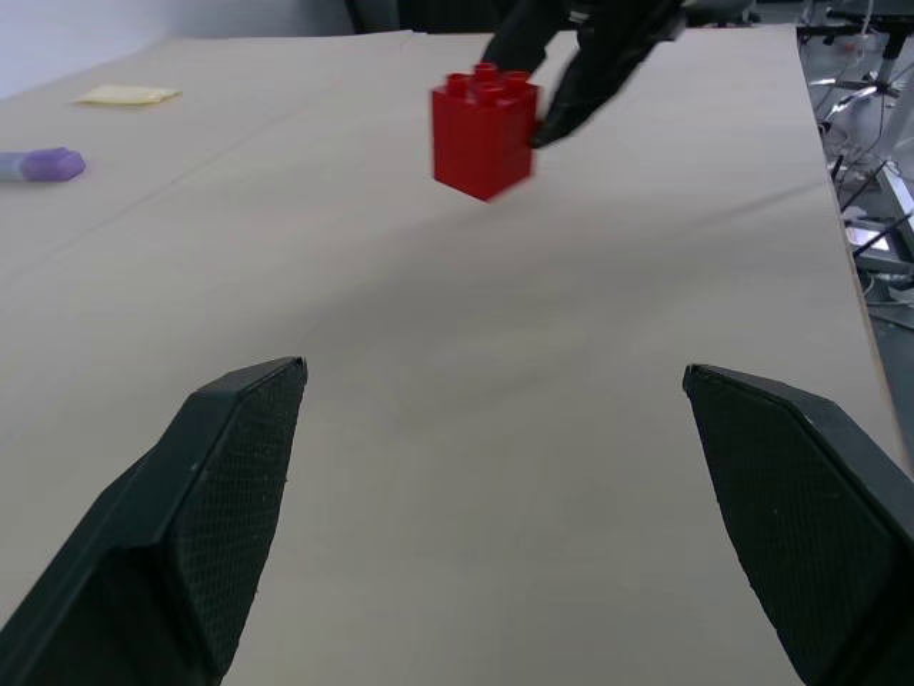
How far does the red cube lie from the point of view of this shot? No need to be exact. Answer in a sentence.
The red cube lies at roughly 235mm from the camera.
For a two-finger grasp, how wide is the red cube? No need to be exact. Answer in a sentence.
The red cube is approximately 45mm in width.
